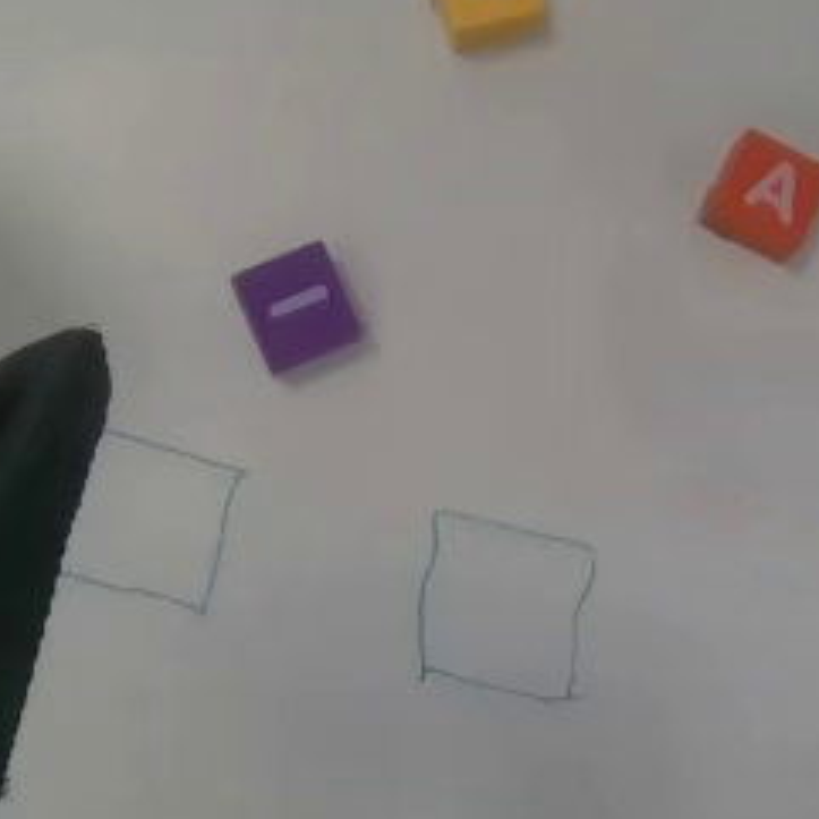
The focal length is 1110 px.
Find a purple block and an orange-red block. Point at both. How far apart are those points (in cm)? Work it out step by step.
Purple block: pixel (293, 304), depth ≈ 32.2 cm
Orange-red block: pixel (762, 205), depth ≈ 33.8 cm
Difference across the image ≈ 14.5 cm
Depth difference = 33.8 - 32.2 = 1.6 cm
Total distance = √(difference across the image² + depth difference²) = √(14.5² + 1.6²) = 14.6 cm
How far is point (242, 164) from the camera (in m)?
0.342
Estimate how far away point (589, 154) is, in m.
0.351
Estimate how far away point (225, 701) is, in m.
0.322
